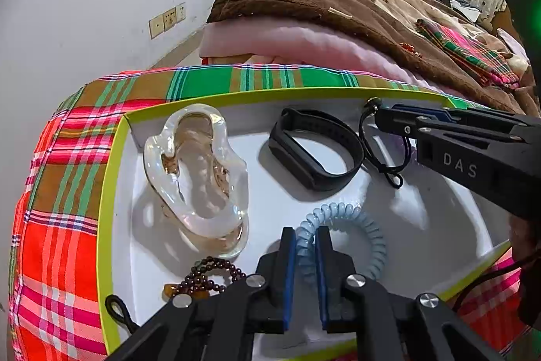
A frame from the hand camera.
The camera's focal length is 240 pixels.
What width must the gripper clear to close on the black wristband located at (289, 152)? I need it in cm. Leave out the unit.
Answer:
6.3
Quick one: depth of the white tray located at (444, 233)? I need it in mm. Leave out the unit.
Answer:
151
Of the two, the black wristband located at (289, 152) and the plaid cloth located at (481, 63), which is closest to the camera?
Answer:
black wristband
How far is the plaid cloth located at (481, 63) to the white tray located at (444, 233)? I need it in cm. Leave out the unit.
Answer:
54.9
